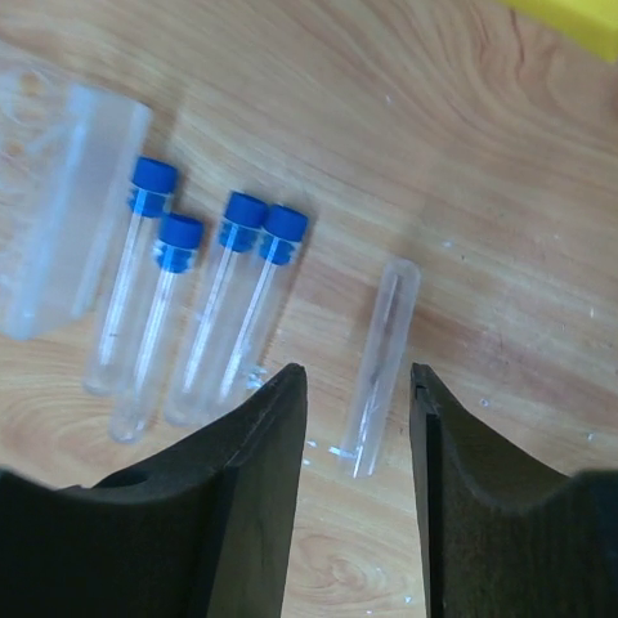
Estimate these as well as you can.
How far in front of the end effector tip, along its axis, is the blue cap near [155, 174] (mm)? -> 60 mm
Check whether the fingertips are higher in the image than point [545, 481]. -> yes
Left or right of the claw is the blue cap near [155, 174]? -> left
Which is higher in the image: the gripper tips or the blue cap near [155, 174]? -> the blue cap near [155, 174]
